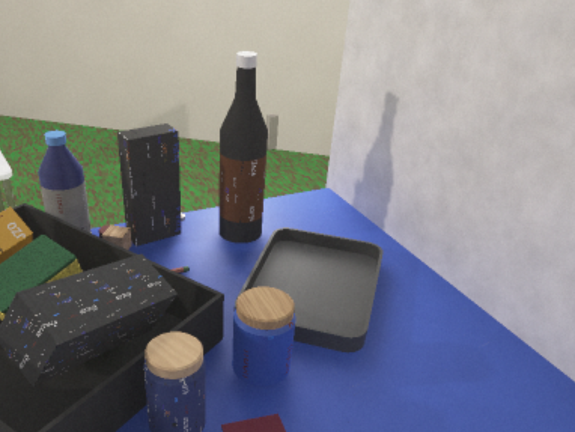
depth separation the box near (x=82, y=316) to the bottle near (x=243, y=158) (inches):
13.7
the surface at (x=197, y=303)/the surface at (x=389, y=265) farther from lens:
surface at (x=389, y=265)
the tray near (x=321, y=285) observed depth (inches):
34.0
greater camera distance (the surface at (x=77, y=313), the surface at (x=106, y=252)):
surface at (x=106, y=252)
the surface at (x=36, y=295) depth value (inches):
20.8
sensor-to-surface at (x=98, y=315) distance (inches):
21.9
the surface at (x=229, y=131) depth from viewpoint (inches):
34.6
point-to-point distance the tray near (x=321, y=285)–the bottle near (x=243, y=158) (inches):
9.1
